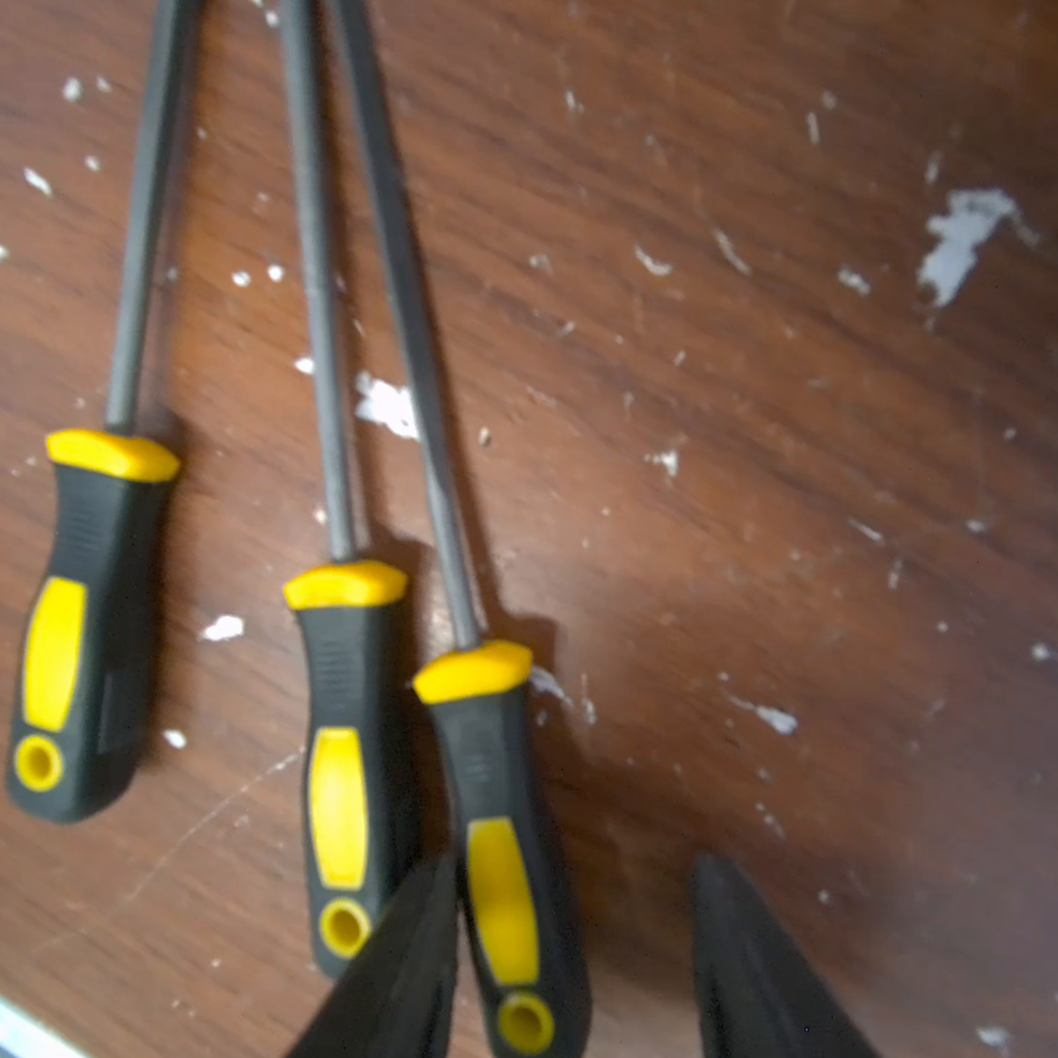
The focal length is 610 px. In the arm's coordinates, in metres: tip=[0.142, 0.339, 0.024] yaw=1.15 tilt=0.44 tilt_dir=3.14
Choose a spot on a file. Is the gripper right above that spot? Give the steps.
File: pixel (497, 802)
Spot straight below the gripper: (564, 902)
Offset right in the image ≈ -0.010 m
Offset up in the image ≈ 0.017 m
Image right, in the arm's axes = (cos(yaw), sin(yaw)) = (cos(1.15), sin(1.15)) = (0.408, 0.913)
Image up, in the arm's axes = (-sin(yaw), cos(yaw)) = (-0.913, 0.408)
Move = offset right × image right + offset up × image up = -0.010 × (0.408, 0.913) + 0.017 × (-0.913, 0.408) = (-0.020, -0.002) m
Goal = tip + move = (0.142, 0.339) + (-0.020, -0.002) = (0.122, 0.337) m
Length of the move = √((-0.020)² + (-0.002)²) = 0.02010 m
Lined up (within 0.02 m)? 0.02010 ≥ 0.02, so no
